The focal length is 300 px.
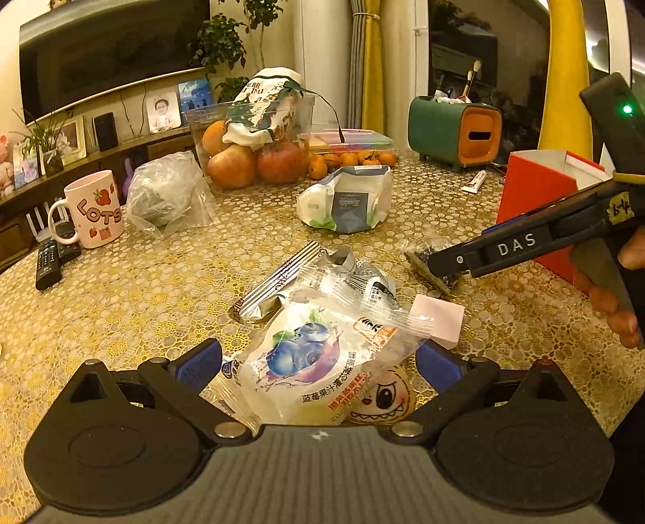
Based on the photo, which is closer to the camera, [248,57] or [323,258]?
[323,258]

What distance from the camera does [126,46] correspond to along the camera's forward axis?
105.7 centimetres

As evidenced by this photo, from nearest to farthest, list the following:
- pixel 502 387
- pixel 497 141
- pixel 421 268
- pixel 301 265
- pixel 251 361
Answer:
1. pixel 502 387
2. pixel 251 361
3. pixel 301 265
4. pixel 421 268
5. pixel 497 141

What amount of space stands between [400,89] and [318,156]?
130.9 centimetres

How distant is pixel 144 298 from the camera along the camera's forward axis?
0.843 feet

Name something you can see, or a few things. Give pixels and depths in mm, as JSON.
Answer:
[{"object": "round cartoon-face snack", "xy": [383, 399], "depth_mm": 147}, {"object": "blueberry snack packet", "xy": [319, 355], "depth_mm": 126}, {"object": "silver striped wrapper", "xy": [278, 282], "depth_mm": 202}]

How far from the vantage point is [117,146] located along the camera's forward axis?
130.9 cm

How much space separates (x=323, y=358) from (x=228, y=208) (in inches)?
13.62

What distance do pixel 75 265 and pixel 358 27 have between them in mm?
1683

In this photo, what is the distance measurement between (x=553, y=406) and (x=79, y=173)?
70.11 inches

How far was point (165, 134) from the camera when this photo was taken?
53.22 inches

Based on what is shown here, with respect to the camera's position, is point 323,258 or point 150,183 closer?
point 323,258

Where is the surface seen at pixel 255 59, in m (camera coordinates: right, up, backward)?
(-0.372, 1.216, -1.418)

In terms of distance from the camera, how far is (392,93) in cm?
148.0

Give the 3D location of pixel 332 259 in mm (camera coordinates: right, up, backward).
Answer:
(9, 6, -215)

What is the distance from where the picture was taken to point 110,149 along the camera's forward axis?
50.71 inches

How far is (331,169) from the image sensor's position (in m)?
0.54

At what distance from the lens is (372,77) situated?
137.8 centimetres
